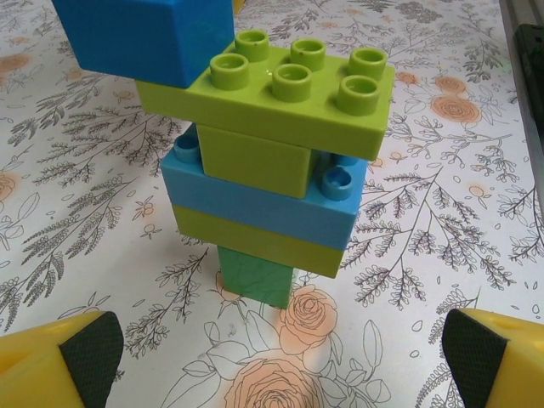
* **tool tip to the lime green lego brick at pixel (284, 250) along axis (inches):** 1
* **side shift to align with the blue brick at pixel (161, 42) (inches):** left by 1
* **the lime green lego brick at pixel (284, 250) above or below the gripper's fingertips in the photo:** above
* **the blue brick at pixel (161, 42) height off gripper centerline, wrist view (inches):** up by 3
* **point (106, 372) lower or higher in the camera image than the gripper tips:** lower
